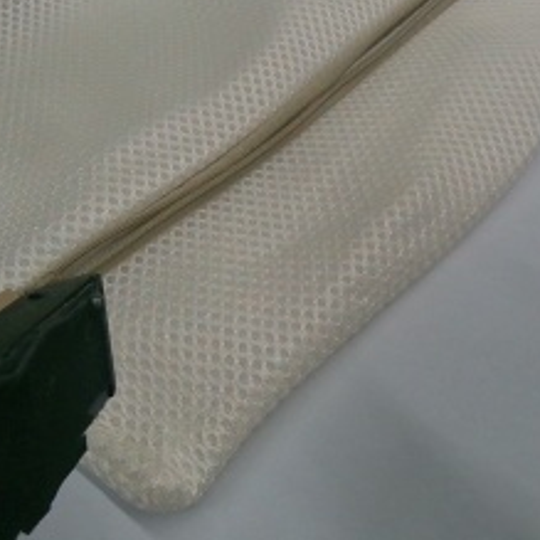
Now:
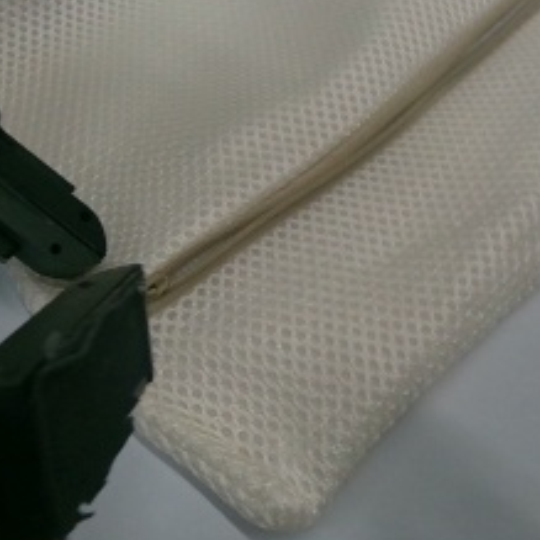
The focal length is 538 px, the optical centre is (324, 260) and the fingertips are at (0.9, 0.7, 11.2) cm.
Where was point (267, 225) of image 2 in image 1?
[164, 224]
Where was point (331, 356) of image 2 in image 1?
[216, 344]
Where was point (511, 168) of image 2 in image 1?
[400, 162]
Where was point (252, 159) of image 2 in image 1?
[149, 158]
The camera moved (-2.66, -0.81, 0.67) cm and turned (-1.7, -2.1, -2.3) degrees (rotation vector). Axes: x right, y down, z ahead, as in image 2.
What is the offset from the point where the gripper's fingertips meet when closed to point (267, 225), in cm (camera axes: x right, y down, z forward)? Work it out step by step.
Match in image 1: (164, 224)
Lens distortion: small
Corrected for the turn = (164, 224) rotated by (1.7, 2.1, 2.3) degrees = (187, 202)
Parallax in x = 187 − 267 = -80 px
Pixels from centre = 187 − 324 = -137 px
Depth = (focal length × move right − pixels from centre × move ahead) ÷ parallax = (538 × (-2.66) − (-137) × 0.67) ÷ (-80) = (-1431.08 − (-91.79)) ÷ (-80) = -1339.29 ÷ (-80) = 16.7 cm
Right of the camera = (x − centre x) × depth ÷ focal length = (267 − 324) × 16.7 ÷ 538 = -1.8 cm
Down from the camera = (y − centre y) × depth ÷ focal length = (225 − 260) × 16.7 ÷ 538 = -1.1 cm
Offset = (right, down, depth) − fingertips = (-1.8, -1.1, 16.7) − (0.9, 0.7, 11.2) = (-2.7, -1.8, 5.5) cm
Between the fingers? no
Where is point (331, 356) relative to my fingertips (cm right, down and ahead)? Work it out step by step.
Match in image 1: (216, 344)
Lens distortion: small
Corrected for the turn = (216, 344) rotated by (1.7, 2.1, 2.3) degrees = (234, 323)
Parallax in x = 234 − 331 = -97 px
Pixels from centre = 234 − 324 = -90 px
Depth = (focal length × move right − pixels from centre × move ahead) ÷ parallax = (538 × (-2.66) − (-90) × 0.67) ÷ (-97) = (-1431.08 − (-60.3)) ÷ (-97) = -1370.78 ÷ (-97) = 14.1 cm
Right of the camera = (x − centre x) × depth ÷ focal length = (331 − 324) × 14.1 ÷ 538 = 0.2 cm
Down from the camera = (y − centre y) × depth ÷ focal length = (356 − 260) × 14.1 ÷ 538 = 2.5 cm
Offset = (right, down, depth) − fingertips = (0.2, 2.5, 14.1) − (0.9, 0.7, 11.2) = (-0.7, 1.8, 2.9) cm
Between the fingers? no
